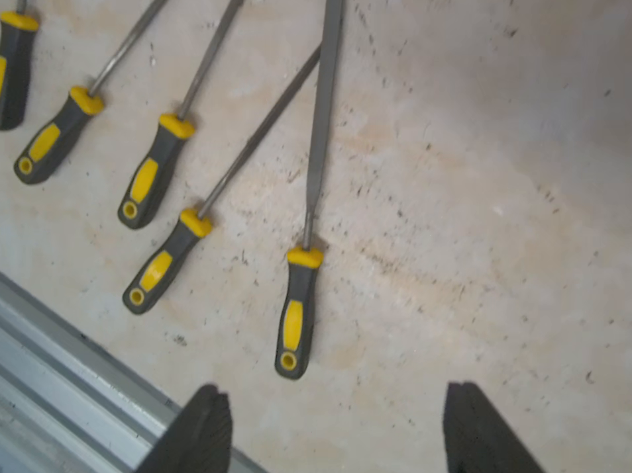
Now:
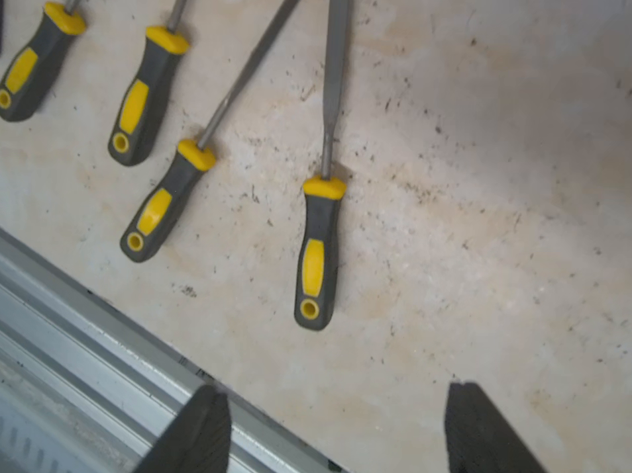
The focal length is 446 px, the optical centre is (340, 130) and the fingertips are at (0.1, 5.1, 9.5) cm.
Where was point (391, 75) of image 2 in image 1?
[363, 167]
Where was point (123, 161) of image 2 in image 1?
[130, 225]
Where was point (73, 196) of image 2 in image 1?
[79, 251]
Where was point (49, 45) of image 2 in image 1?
[71, 122]
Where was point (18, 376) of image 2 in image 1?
[10, 416]
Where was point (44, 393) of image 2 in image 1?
[33, 433]
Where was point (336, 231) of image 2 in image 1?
[313, 293]
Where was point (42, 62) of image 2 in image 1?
[63, 136]
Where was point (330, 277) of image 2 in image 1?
[307, 333]
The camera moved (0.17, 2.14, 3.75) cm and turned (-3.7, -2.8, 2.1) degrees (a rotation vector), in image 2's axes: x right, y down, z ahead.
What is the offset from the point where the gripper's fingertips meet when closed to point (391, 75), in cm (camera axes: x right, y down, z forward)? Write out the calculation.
Match in image 1: (363, 167)
Lens distortion: small, but non-square pixels can throw off triangulation
Depth ≈ 16.6 cm
Right of the camera = (x − centre x) × depth / focal length = (391 − 340) × 16.6 / 446 = 1.9 cm
Down from the camera = (y − centre y) × depth / focal length = (75 − 130) × 16.6 / 446 = -2.0 cm
Offset = (right, down, depth) − fingertips = (1.9, -2.0, 16.6) − (0.1, 5.1, 9.5) = (1.8, -7.1, 7.1) cm
Is that point where the fingertips would close? no
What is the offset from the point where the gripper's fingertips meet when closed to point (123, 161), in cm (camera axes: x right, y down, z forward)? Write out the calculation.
Match in image 1: (130, 225)
Lens distortion: small, but non-square pixels can throw off triangulation
Depth ≈ 19.5 cm
Right of the camera = (x − centre x) × depth / focal length = (123 − 340) × 19.5 / 446 = -9.5 cm
Down from the camera = (y − centre y) × depth / focal length = (161 − 130) × 19.5 / 446 = 1.4 cm
Offset = (right, down, depth) − fingertips = (-9.5, 1.4, 19.5) − (0.1, 5.1, 9.5) = (-9.6, -3.7, 10.0) cm
Is that point where the fingertips would close? no
